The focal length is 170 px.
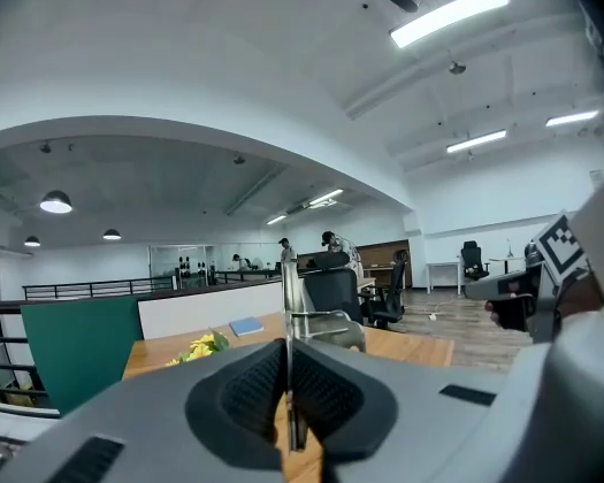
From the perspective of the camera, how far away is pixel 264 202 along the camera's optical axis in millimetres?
5815

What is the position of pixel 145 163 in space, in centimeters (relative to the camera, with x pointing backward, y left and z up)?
(-272.7, 330.8, 176.3)

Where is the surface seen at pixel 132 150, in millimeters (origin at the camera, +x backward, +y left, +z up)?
(-2236, 3176, 1855)

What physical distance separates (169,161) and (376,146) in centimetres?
431.6

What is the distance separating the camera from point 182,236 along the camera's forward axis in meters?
4.636

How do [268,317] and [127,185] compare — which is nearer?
[268,317]

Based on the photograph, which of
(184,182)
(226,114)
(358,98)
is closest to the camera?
(226,114)

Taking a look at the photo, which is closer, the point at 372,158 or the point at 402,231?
the point at 372,158

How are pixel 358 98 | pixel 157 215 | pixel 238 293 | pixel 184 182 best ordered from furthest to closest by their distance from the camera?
pixel 157 215
pixel 184 182
pixel 358 98
pixel 238 293

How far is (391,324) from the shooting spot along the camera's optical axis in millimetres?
2355

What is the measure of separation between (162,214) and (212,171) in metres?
2.359

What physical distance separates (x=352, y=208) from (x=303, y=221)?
181.9 centimetres

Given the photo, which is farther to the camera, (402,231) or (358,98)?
(402,231)

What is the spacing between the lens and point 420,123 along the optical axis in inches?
108.08

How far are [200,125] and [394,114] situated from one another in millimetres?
3192

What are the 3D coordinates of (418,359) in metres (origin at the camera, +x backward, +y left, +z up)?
(-0.448, -0.390, -0.374)

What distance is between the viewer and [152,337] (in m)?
0.611

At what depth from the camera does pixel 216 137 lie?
1.179 m

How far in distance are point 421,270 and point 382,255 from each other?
1202 mm

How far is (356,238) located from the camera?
5.497m

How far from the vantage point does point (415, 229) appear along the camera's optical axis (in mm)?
4091

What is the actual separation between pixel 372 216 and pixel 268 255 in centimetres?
358.5

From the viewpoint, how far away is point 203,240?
196.10 inches
